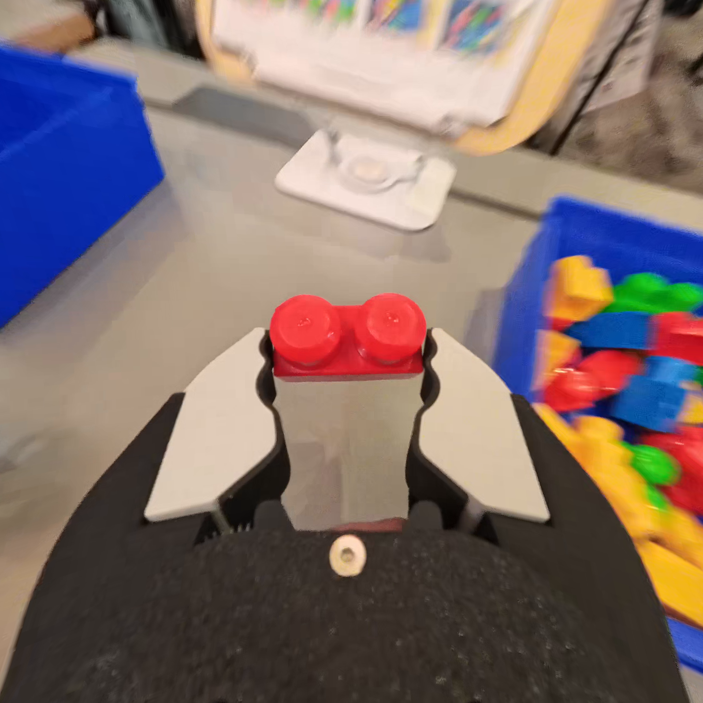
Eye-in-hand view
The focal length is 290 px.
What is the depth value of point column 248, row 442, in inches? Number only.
2.9
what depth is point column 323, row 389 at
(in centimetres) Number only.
26.9
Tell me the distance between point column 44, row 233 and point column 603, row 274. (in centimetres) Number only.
54.1
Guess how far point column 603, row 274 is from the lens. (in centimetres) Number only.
29.1
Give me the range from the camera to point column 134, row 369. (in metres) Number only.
0.266
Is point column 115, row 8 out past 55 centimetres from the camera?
Yes
